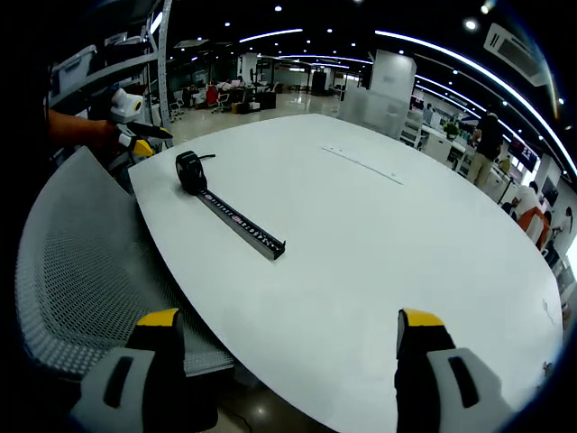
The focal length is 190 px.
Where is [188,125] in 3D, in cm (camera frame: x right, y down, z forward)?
(-216.4, -206.7, 323.2)

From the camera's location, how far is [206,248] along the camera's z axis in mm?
283

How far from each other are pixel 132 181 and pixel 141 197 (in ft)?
0.430

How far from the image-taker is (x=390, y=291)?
0.815ft

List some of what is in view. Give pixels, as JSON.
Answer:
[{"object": "grey mesh chair", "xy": [73, 271]}]

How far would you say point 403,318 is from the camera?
8.5 centimetres

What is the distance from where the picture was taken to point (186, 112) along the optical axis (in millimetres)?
4248

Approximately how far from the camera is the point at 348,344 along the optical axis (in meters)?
0.193

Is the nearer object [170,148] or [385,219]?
[385,219]

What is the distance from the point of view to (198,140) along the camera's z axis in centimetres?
65.3

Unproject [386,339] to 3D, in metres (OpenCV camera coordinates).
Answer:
(0.125, 0.153, 0.194)

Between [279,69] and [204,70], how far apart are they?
2.457 meters

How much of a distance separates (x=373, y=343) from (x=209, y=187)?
1.430ft

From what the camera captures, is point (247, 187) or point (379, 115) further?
point (379, 115)

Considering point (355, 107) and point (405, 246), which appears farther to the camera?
point (355, 107)

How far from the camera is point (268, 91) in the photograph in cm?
417.7

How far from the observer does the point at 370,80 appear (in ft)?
12.465

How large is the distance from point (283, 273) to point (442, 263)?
1.041ft
